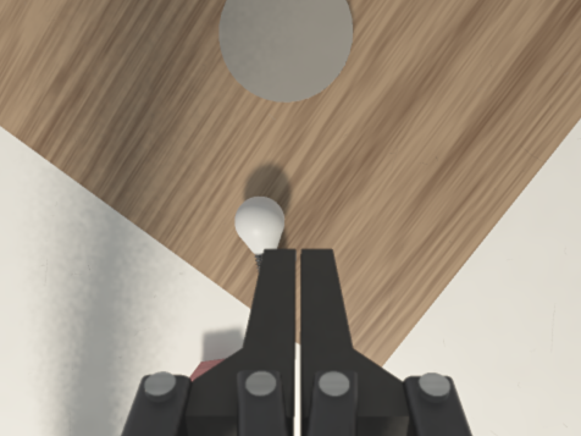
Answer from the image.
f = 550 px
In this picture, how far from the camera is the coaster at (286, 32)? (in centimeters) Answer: 37.7 centimeters
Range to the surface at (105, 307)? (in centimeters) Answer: 43.8 centimeters
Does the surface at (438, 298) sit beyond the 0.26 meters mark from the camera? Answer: yep
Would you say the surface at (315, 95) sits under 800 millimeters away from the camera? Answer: yep
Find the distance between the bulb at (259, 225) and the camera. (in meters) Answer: 0.371 meters
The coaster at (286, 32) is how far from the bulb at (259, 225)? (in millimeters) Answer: 134 millimeters
